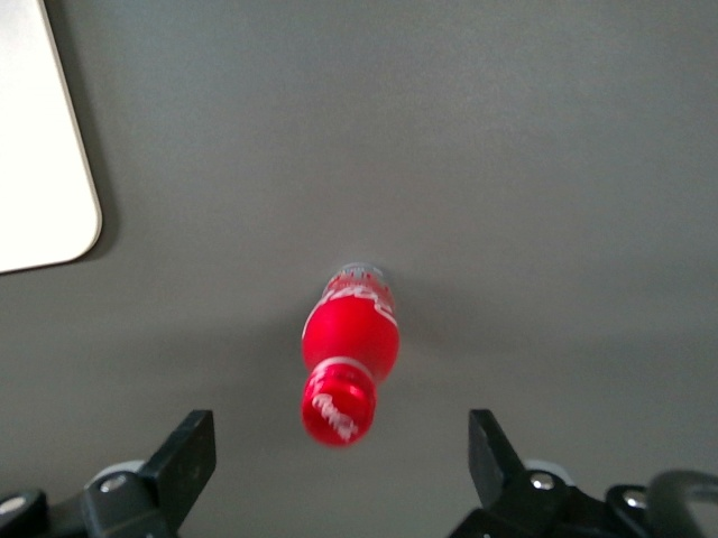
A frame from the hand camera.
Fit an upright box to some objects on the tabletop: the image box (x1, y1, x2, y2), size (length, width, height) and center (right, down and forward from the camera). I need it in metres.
1. red soda bottle: [302, 263, 399, 446]; [0.046, 0.042, 0.170]; [-0.003, 0.028, 0.240] m

